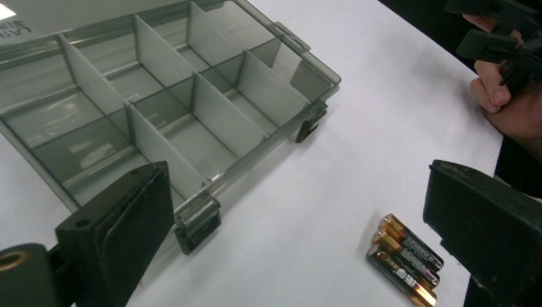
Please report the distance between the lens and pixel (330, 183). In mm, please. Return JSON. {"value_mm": 222}
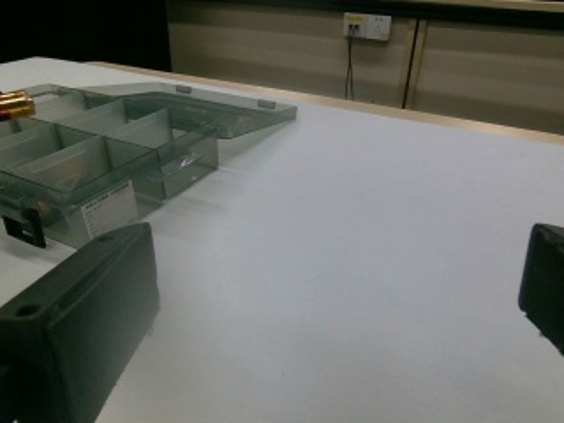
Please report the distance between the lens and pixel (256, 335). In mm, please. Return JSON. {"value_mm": 173}
